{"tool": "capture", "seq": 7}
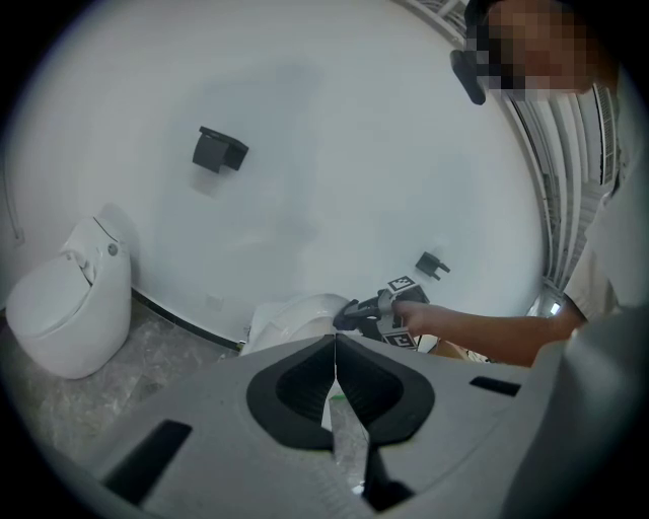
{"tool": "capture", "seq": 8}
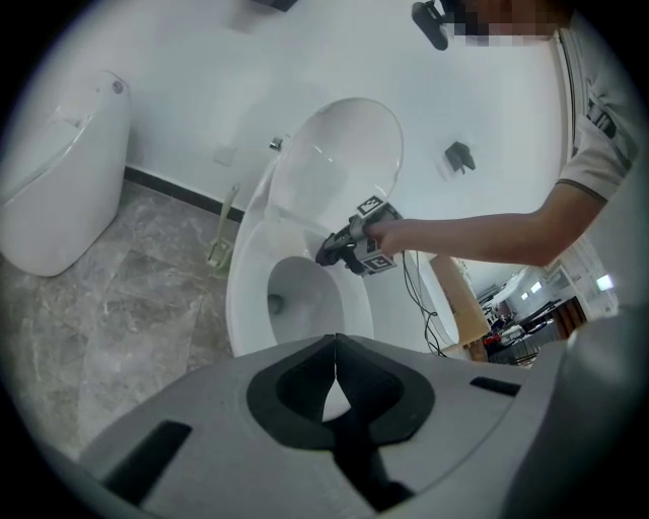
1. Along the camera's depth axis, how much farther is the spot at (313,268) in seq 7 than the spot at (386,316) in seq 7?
41 cm.
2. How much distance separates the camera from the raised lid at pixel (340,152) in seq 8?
37 cm.
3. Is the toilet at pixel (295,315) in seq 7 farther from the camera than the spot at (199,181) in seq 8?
No.
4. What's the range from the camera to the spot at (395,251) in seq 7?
74 cm.
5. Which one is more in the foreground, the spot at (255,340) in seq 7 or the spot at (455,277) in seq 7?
The spot at (255,340) in seq 7.
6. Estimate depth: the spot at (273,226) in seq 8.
36 cm.
